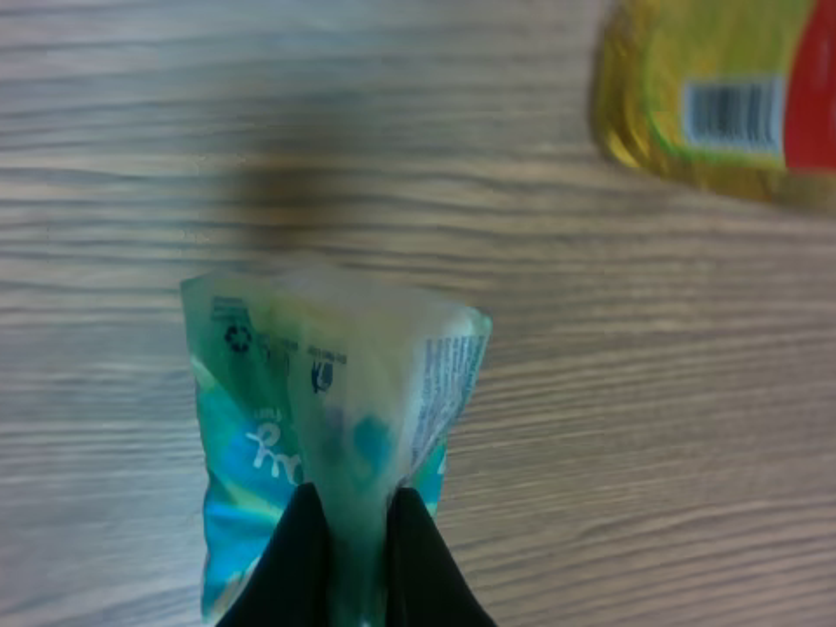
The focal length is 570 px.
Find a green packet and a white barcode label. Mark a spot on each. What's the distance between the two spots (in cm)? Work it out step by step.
Green packet: pixel (343, 418), depth ≈ 8.3 cm
White barcode label: pixel (735, 107), depth ≈ 12.7 cm
Offset in the image plane ≈ 10.7 cm
Depth offset = 12.7 - 8.3 = 4.4 cm
Straight-line distance = √(offset in the image plane² + depth offset²) = √(10.7² + 4.4²) = 11.6 cm
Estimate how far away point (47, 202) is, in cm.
16.7
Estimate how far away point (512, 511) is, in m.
0.24
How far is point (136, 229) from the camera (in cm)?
17.4
